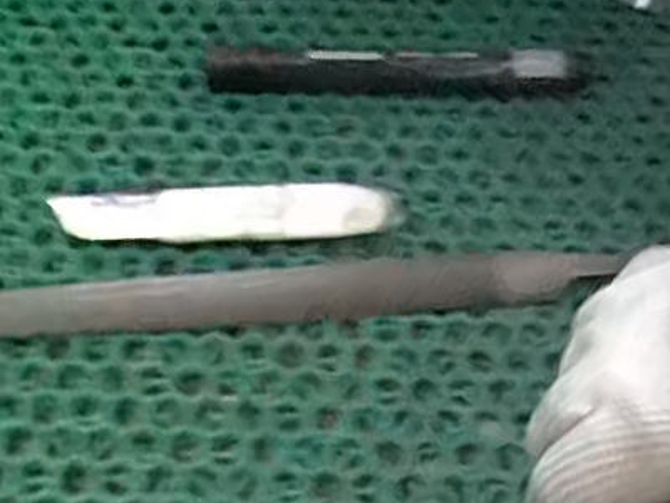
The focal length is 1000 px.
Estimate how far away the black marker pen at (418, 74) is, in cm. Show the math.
Opposite edges: (203, 72), (586, 72)
Actual span across the line of sight ≈ 14.7 cm
Span in pixels = 586 − 203 = 383 px
Distance from the camera = focal length × actual span ÷ span in pixels = 1000 × 14.7 ÷ 383 = 38.4 cm
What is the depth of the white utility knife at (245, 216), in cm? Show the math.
Opposite edges: (57, 221), (400, 207)
Actual span across the line of sight ≈ 11.7 cm
Span in pixels = √((400 − 57)² + (221 − 207)²) = 343 px
Distance from the camera = focal length × actual span ÷ span in pixels = 1000 × 11.7 ÷ 343 = 34.1 cm
